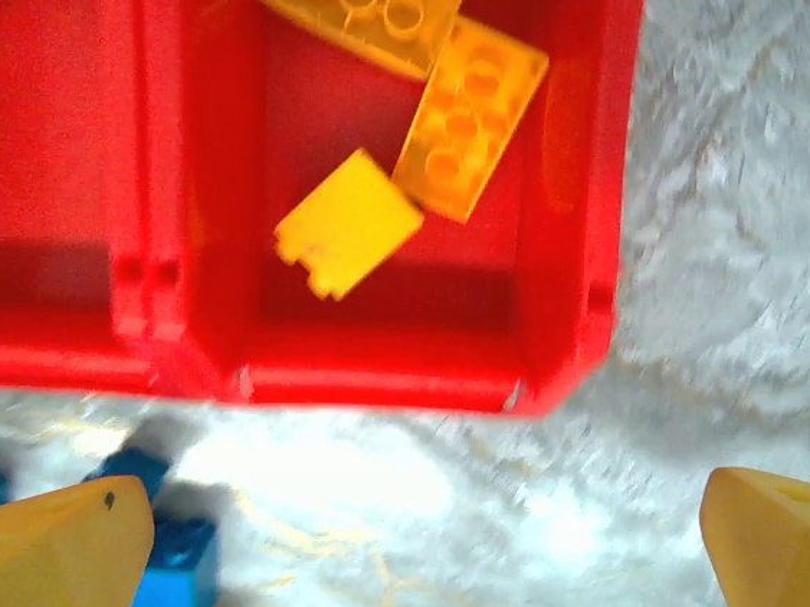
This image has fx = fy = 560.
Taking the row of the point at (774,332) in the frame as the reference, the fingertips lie below it.
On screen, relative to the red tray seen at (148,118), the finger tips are lower.
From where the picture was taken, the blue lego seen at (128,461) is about 23 centimeters away.
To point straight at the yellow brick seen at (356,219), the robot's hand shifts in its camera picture up.
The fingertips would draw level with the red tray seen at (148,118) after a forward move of 7 centimeters.
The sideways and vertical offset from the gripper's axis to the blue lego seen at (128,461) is 12 centimeters left and 9 centimeters down.
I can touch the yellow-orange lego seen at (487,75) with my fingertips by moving 2 centimeters right, 6 centimeters up and 12 centimeters forward.
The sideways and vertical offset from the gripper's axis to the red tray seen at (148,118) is 7 centimeters left and 5 centimeters up.
